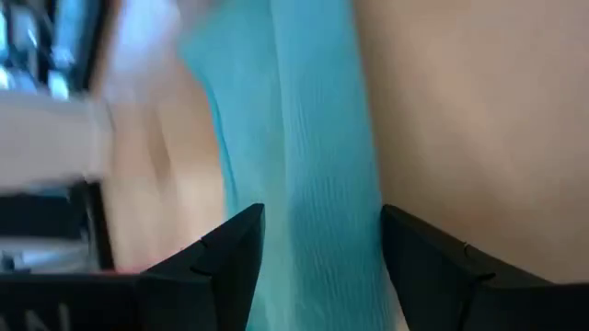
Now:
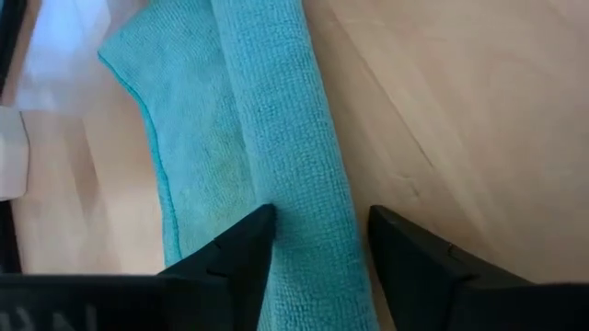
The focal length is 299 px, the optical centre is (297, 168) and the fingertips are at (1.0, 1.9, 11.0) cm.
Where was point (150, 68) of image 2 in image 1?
[219, 67]
